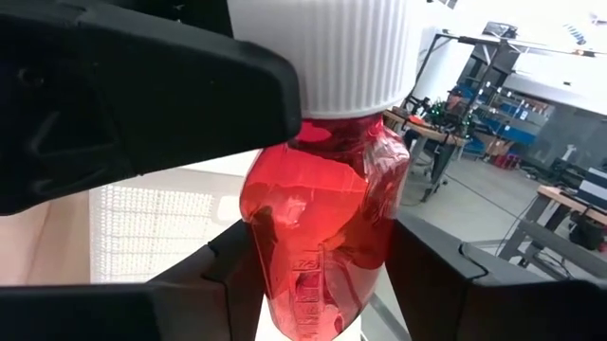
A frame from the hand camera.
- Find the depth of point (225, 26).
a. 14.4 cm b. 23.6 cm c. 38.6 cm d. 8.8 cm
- d
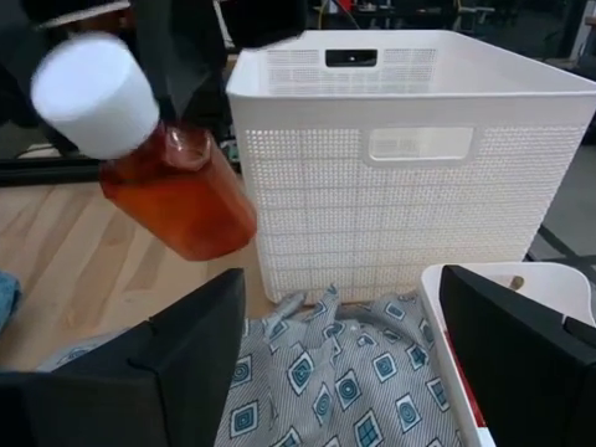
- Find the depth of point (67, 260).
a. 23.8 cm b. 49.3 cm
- b
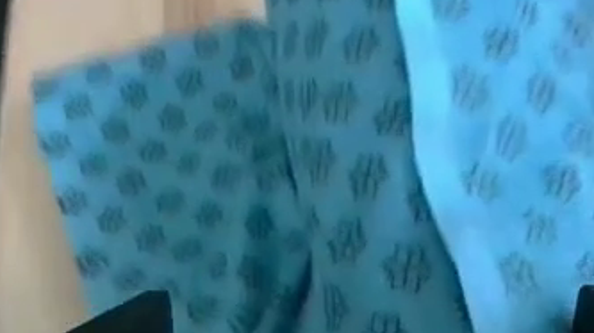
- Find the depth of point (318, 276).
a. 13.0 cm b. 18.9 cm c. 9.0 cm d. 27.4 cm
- a
